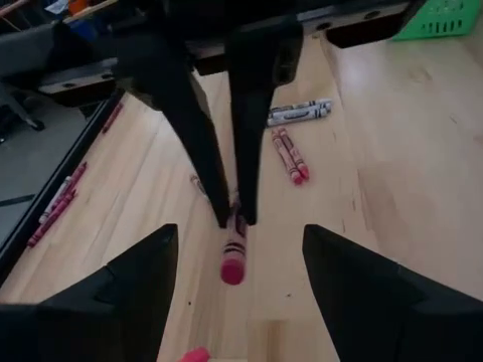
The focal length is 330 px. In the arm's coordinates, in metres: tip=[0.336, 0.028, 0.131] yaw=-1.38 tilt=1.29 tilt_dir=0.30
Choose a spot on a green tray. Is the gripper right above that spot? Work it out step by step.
Green tray: at (444, 18)
Going straight down, the gripper lands: below the image
Offset right in the image ≈ 0.236 m
Offset up in the image ≈ 0.333 m
Image right, in the arm's axes = (cos(yaw), sin(yaw)) = (cos(-1.38), sin(-1.38)) = (0.190, -0.982)
Image up, in the arm's axes = (-sin(yaw), cos(yaw)) = (0.982, 0.190)
Move = offset right × image right + offset up × image up = 0.236 × (0.190, -0.982) + 0.333 × (0.982, 0.190) = (0.372, -0.168) m
New position = tip + move = (0.336, 0.028) + (0.372, -0.168) = (0.708, -0.140) m
Length of the move = √(0.372² + (-0.168)²) = 0.408 m
Lined up (within 0.02 m)? 0.408 ≥ 0.02, so no
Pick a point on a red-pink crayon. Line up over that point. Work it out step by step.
Red-pink crayon: at (297, 157)
Going straight down, the gripper lands: below the image
Offset right in the image ≈ 0.031 m
Offset up in the image ≈ 0.197 m
Image right, in the arm's axes = (cos(yaw), sin(yaw)) = (cos(-1.38), sin(-1.38)) = (0.190, -0.982)
Image up, in the arm's axes = (-sin(yaw), cos(yaw)) = (0.982, 0.190)
Move = offset right × image right + offset up × image up = 0.031 × (0.190, -0.982) + 0.197 × (0.982, 0.190) = (0.199, 0.007) m
New position = tip + move = (0.336, 0.028) + (0.199, 0.007) = (0.535, 0.035) m
Length of the move = √(0.199² + 0.007²) = 0.199 m
Lined up before the move (within 0.02 m)? 0.199 ≥ 0.02, so no
